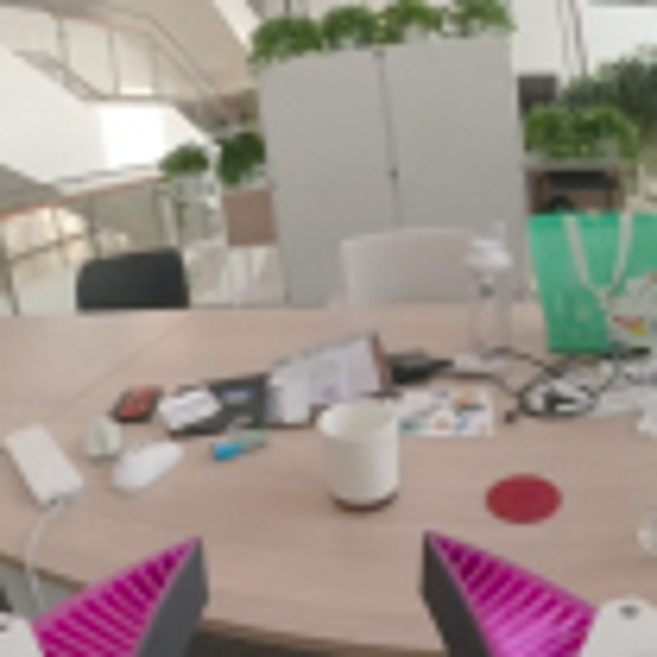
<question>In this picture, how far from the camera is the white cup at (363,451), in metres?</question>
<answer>around 0.581 m</answer>
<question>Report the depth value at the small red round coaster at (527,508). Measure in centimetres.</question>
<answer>around 57.6 cm</answer>
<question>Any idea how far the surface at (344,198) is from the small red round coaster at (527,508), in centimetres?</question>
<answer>around 295.3 cm</answer>
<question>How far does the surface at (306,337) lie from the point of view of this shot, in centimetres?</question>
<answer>around 120.5 cm</answer>
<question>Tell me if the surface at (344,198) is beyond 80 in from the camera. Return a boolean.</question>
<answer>true</answer>
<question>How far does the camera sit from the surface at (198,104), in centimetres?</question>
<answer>around 669.3 cm</answer>
